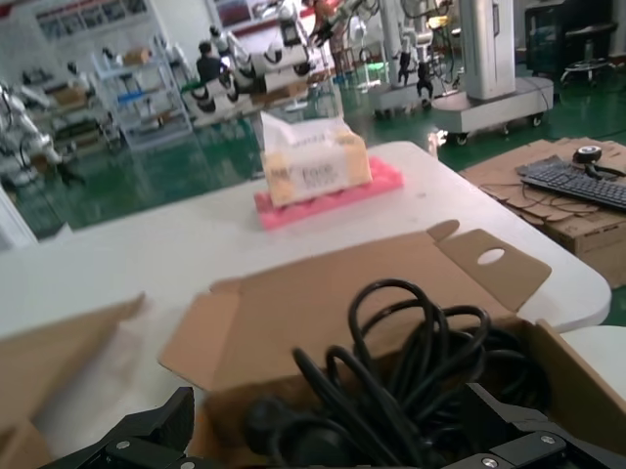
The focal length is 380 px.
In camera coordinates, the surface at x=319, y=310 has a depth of 35 centimeters.
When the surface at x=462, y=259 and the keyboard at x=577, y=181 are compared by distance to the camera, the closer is the surface at x=462, y=259.
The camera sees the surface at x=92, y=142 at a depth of 561 centimeters.
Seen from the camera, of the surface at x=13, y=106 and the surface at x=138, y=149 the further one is the surface at x=138, y=149.
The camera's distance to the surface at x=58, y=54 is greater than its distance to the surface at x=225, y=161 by 152 centimeters.
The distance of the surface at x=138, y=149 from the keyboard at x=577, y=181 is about 572 centimeters.
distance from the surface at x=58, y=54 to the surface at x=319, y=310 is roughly 685 centimeters
